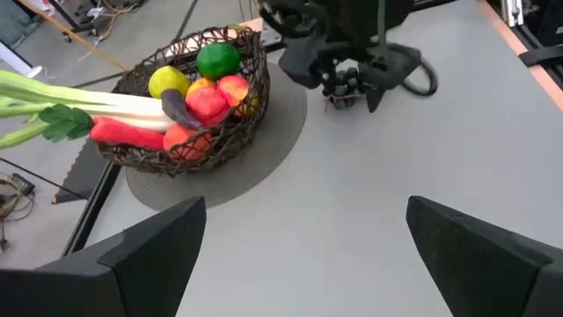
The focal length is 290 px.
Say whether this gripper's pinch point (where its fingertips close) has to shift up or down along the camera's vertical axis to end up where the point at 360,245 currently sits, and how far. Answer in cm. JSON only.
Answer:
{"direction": "down", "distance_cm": 7.9}

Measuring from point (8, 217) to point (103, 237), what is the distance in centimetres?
241.6

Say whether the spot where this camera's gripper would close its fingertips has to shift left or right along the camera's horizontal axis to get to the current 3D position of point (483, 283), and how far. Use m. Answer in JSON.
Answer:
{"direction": "right", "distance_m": 0.040}

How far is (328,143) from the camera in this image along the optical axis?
0.434 metres

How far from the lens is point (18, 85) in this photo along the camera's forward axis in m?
0.409

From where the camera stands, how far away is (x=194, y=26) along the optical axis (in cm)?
301.3

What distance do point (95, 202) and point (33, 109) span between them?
18.0 cm

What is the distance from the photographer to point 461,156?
1.166 ft

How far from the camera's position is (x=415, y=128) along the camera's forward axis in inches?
15.79

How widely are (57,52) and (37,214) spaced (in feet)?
10.214

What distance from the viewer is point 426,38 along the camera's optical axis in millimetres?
500

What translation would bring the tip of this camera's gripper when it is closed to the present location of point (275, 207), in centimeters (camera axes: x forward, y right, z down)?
(28.9, -2.1, 4.5)

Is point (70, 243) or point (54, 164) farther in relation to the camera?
point (54, 164)

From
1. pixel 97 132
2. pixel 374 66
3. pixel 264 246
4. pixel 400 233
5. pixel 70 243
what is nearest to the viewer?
pixel 374 66

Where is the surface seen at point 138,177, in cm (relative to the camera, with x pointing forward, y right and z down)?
(52.2, -26.7, 3.0)

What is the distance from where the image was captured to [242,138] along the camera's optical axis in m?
0.437

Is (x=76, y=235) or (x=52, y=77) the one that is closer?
(x=76, y=235)

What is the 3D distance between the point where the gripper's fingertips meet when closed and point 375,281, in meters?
0.241

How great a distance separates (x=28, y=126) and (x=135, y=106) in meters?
0.143

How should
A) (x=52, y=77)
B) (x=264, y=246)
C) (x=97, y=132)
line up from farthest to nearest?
(x=52, y=77)
(x=97, y=132)
(x=264, y=246)

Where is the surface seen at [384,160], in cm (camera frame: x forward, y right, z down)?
(38.7, 13.7, -0.1)

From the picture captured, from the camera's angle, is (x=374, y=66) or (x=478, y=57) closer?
(x=374, y=66)

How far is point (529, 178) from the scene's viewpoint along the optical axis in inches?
12.45

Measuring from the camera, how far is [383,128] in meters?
0.418

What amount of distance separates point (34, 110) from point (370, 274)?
1.629 feet

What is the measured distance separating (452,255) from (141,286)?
0.083 metres

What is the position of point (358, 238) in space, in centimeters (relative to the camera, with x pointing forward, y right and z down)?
(33.7, 8.9, 9.1)
